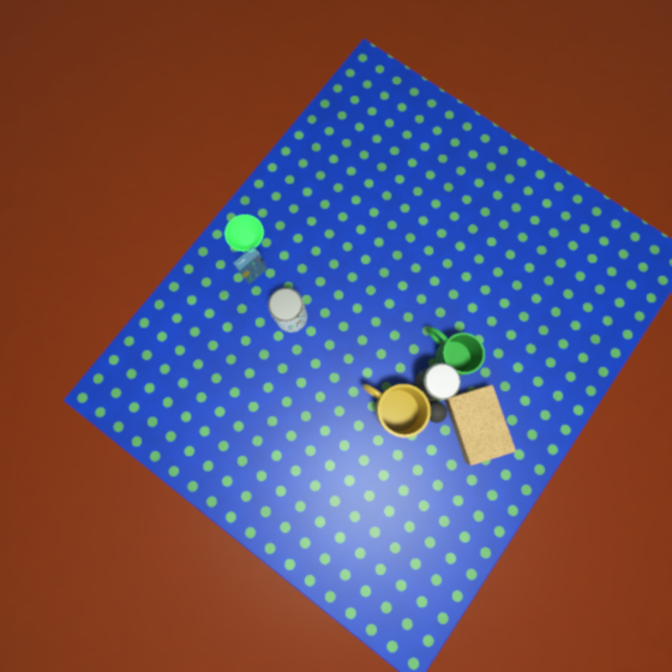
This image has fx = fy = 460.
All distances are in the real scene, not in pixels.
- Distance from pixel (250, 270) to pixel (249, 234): 11.8 cm
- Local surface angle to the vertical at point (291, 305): 90 deg
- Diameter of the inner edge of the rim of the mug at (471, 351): 7.2 cm
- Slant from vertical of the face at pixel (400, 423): 89 deg
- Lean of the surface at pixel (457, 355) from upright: 90 deg
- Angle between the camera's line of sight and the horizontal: 81 deg
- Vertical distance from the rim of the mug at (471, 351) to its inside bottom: 7.9 cm
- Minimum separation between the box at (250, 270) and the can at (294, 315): 8.2 cm
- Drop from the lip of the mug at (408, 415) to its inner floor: 8.7 cm
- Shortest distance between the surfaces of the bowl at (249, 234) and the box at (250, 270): 2.5 cm
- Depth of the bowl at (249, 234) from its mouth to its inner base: 2.7 cm
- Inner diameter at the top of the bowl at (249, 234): 7.5 cm
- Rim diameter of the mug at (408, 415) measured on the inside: 8.8 cm
